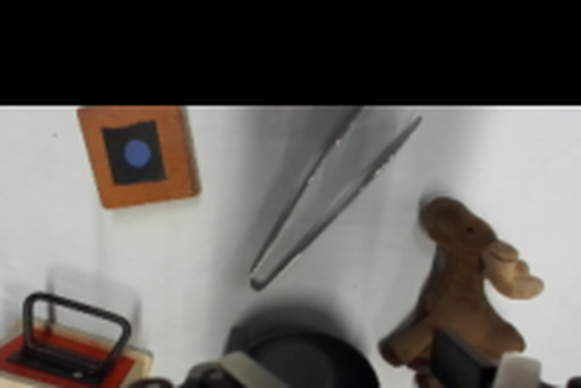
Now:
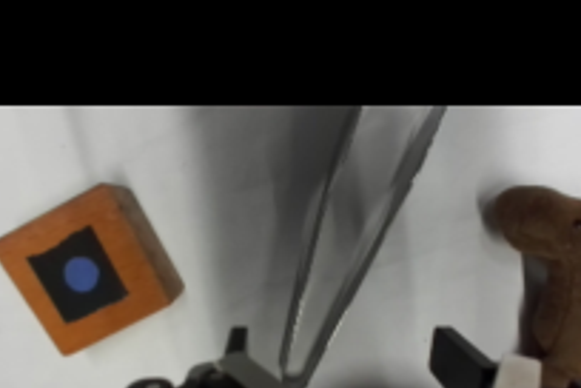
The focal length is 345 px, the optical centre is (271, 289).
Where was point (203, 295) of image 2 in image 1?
[213, 202]
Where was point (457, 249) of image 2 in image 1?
[395, 229]
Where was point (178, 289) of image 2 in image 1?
[198, 189]
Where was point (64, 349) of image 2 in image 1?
[105, 203]
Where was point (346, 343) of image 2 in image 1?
[301, 270]
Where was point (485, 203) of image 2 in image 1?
[423, 204]
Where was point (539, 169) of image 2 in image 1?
[465, 193]
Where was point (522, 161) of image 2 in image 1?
[456, 183]
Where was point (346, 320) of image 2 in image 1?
[306, 254]
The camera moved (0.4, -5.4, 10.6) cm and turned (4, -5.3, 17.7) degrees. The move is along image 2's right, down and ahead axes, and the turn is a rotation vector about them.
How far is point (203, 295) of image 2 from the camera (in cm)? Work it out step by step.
In image 1: (213, 202)
Lens distortion: small
Corrected for the turn = (213, 202) rotated by (-4, 5.3, -17.7) degrees = (226, 244)
Disparity in y = 244 - 295 = -51 px
Pixels from centre = 244 - 289 = -45 px
Depth = (focal length · move down - pixels from centre · move ahead) / disparity = (345 · (-5.4) - (-45) · 10.6) / (-51) = (-1863 - (-477)) / (-51) = -1386 / (-51) = 27.2 cm
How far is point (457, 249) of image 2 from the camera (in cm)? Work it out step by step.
In image 1: (395, 229)
Lens distortion: small
Corrected for the turn = (395, 229) rotated by (-4, 5.3, -17.7) degrees = (409, 211)
Disparity in x = 409 - 457 = -48 px
Pixels from centre = 409 - 271 = 138 px
Depth = (focal length · move right - pixels from centre · move ahead) / disparity = (345 · 0.4 - 138 · 10.6) / (-48) = (138 - 1462.8) / (-48) = -1324.8 / (-48) = 27.6 cm
